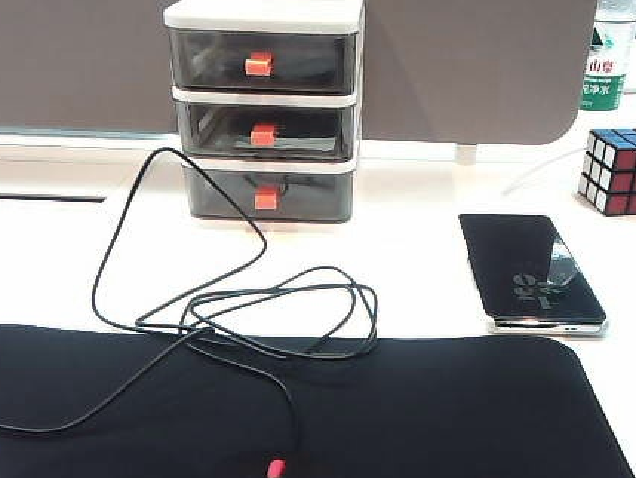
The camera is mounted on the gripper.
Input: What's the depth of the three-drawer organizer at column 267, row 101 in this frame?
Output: About 48.3 cm
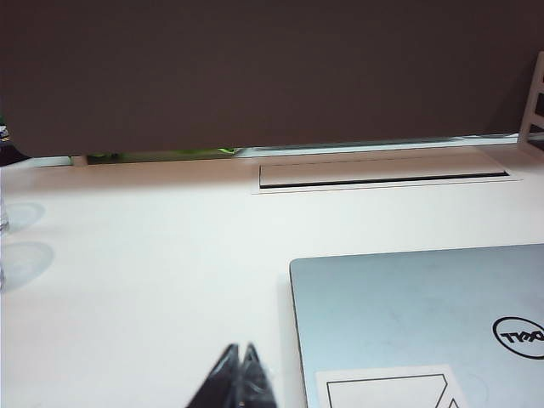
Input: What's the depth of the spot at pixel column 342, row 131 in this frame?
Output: About 66.9 cm
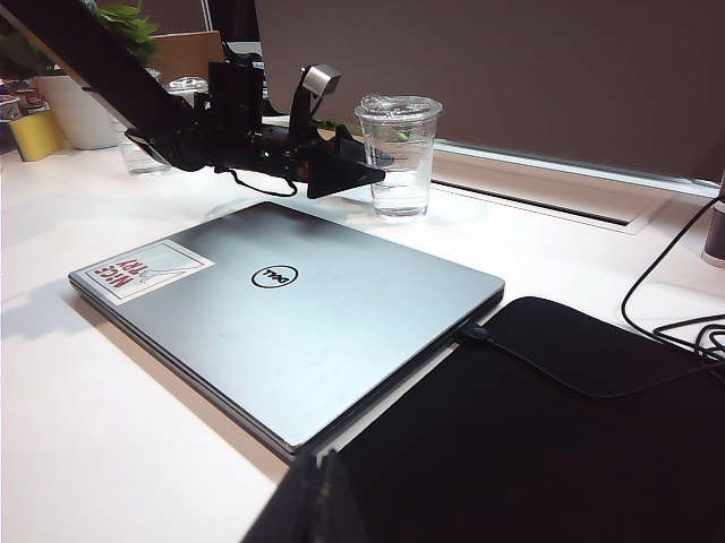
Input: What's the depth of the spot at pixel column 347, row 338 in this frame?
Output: About 35.8 cm
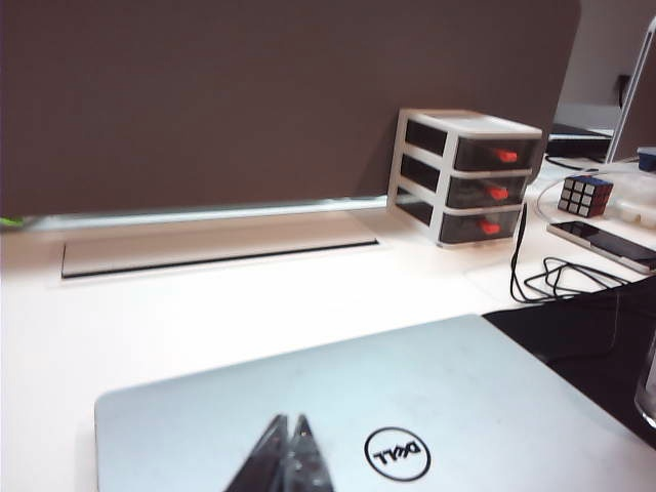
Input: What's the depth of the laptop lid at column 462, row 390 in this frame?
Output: About 33.8 cm
